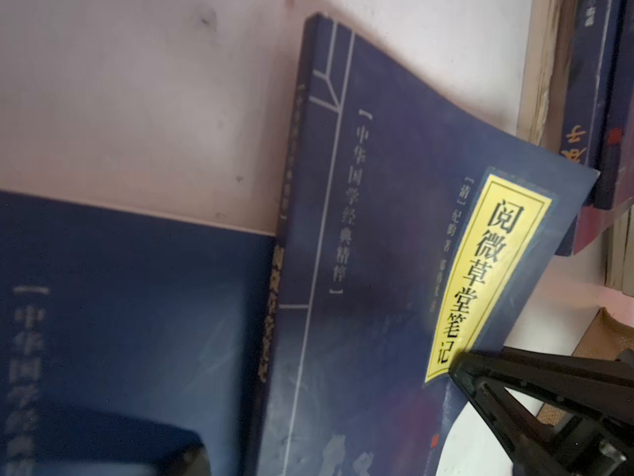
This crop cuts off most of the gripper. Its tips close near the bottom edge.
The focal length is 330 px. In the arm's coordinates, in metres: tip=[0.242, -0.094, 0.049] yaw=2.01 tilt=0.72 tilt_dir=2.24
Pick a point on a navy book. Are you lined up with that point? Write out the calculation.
Navy book: at (590, 130)
Spot straight below the gripper: (308, 411)
Offset right in the picture ~ 0.139 m
Offset up in the picture ~ 0.087 m
Picture right, in the arm's axes = (cos(yaw), sin(yaw)) = (cos(2.01), sin(2.01)) = (-0.425, 0.905)
Picture up, in the arm's axes = (-sin(yaw), cos(yaw)) = (-0.905, -0.425)
Move = offset right * picture right + offset up * picture up = 0.139 * (-0.425, 0.905) + 0.087 * (-0.905, -0.425) = (-0.138, 0.089) m
New position = tip + move = (0.242, -0.094) + (-0.138, 0.089) = (0.104, -0.005) m
Length of the move = sqrt((-0.138)**2 + 0.089**2) = 0.164 m
Lined up (within 0.02 m)? 0.164 >= 0.02, so no
